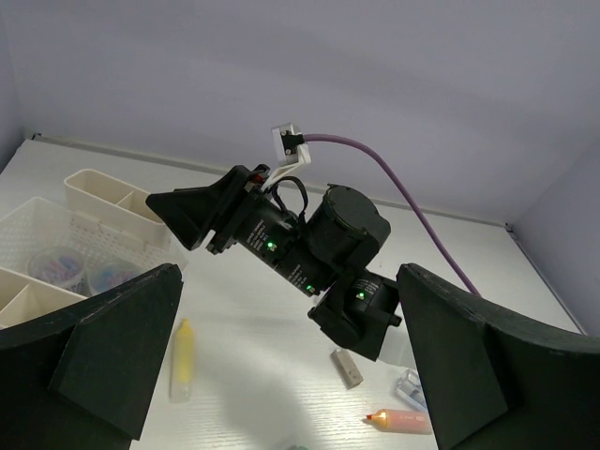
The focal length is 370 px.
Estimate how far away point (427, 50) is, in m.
0.657
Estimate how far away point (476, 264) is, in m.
0.819
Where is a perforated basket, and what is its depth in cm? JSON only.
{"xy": [40, 224], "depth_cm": 44.6}
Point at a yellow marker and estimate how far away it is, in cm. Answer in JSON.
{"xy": [182, 370], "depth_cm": 43.3}
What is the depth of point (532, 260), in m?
0.937
